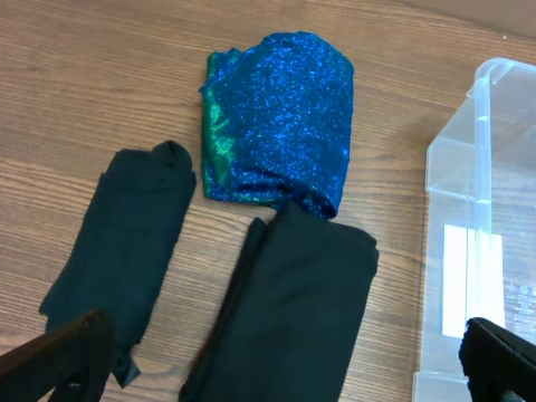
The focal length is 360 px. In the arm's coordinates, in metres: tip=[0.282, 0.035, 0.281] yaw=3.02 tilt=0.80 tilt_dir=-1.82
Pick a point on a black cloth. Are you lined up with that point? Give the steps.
Black cloth: pixel (275, 359)
Spot straight below the gripper: (247, 329)
Offset right in the image ≈ 0.025 m
Offset up in the image ≈ -0.024 m
Image right, in the arm's axes = (cos(yaw), sin(yaw)) = (cos(3.02), sin(3.02)) = (-0.993, 0.121)
Image up, in the arm's axes = (-sin(yaw), cos(yaw)) = (-0.121, -0.993)
Move = offset right × image right + offset up × image up = 0.025 × (-0.993, 0.121) + (-0.024) × (-0.121, -0.993) = (-0.022, 0.027) m
Target = tip + move = (0.282, 0.035) + (-0.022, 0.027) = (0.260, 0.062) m
Length of the move = √((-0.022)² + 0.027²) = 0.035 m
Lined up (within 0.02 m)? 0.035 ≥ 0.02, so no
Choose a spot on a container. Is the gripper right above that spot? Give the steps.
Container: pixel (535, 264)
Spot straight below the gripper: (247, 329)
Offset right in the image ≈ 0.341 m
Offset up in the image ≈ 0.076 m
Image right, in the arm's axes = (cos(yaw), sin(yaw)) = (cos(3.02), sin(3.02)) = (-0.993, 0.121)
Image up, in the arm's axes = (-sin(yaw), cos(yaw)) = (-0.121, -0.993)
Move = offset right × image right + offset up × image up = 0.341 × (-0.993, 0.121) + 0.076 × (-0.121, -0.993) = (-0.348, -0.034) m
Target = tip + move = (0.282, 0.035) + (-0.348, -0.034) = (-0.066, 0.001) m
Length of the move = √((-0.348)² + (-0.034)²) = 0.350 m
Lined up (within 0.02 m)? 0.350 ≥ 0.02, so no
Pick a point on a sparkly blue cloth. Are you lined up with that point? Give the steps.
Sparkly blue cloth: pixel (277, 89)
Spot straight below the gripper: (247, 329)
Offset right in the image ≈ 0.020 m
Offset up in the image ≈ 0.236 m
Image right, in the arm's axes = (cos(yaw), sin(yaw)) = (cos(3.02), sin(3.02)) = (-0.993, 0.121)
Image up, in the arm's axes = (-sin(yaw), cos(yaw)) = (-0.121, -0.993)
Move = offset right × image right + offset up × image up = 0.020 × (-0.993, 0.121) + 0.236 × (-0.121, -0.993) = (-0.048, -0.232) m
Target = tip + move = (0.282, 0.035) + (-0.048, -0.232) = (0.234, -0.197) m
Length of the move = √((-0.048)² + (-0.232)²) = 0.237 m
Lined up (within 0.02 m)? 0.237 ≥ 0.02, so no
